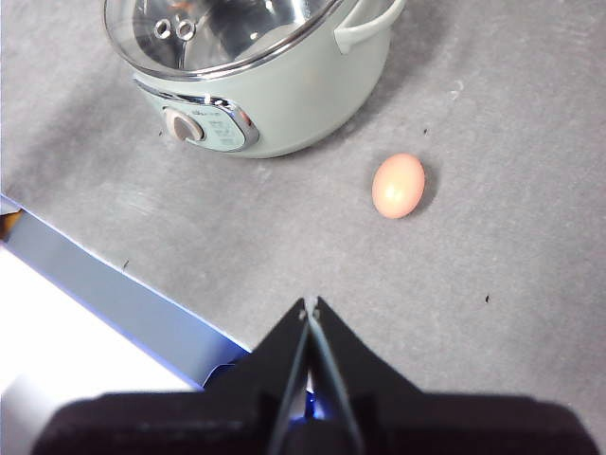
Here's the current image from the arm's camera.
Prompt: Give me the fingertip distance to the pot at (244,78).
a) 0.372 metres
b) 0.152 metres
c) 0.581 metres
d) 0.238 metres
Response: d) 0.238 metres

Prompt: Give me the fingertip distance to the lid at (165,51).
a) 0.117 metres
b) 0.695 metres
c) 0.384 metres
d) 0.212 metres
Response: c) 0.384 metres

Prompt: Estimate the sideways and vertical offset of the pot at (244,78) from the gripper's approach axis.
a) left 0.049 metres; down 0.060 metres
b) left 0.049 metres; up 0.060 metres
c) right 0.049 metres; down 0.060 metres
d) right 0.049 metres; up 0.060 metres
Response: b) left 0.049 metres; up 0.060 metres

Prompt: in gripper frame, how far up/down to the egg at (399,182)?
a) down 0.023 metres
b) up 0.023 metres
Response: a) down 0.023 metres

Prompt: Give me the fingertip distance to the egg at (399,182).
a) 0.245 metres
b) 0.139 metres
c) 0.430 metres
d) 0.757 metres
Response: a) 0.245 metres

